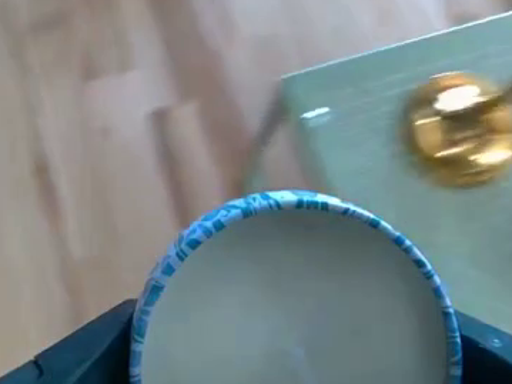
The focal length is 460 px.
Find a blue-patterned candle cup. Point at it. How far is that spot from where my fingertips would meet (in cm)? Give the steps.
Where the fingertips would meet: at (290, 318), depth: about 10.9 cm
Blue-patterned candle cup: at (297, 360), depth: about 8.2 cm
Forward = object depth - fingertip depth = 8.2 - 10.9 = -2.7 cm
Right of the fingertips: about -0.1 cm
Down from the fingertips: about 0.3 cm
Straight-line distance = sqrt(forward^2 + right^2 + down^2) = sqrt((-2.7)^2 + (-0.1)^2 + 0.3^2) = 2.7 cm
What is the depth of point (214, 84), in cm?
41.6
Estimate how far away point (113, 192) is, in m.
0.39
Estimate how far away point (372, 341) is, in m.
0.08
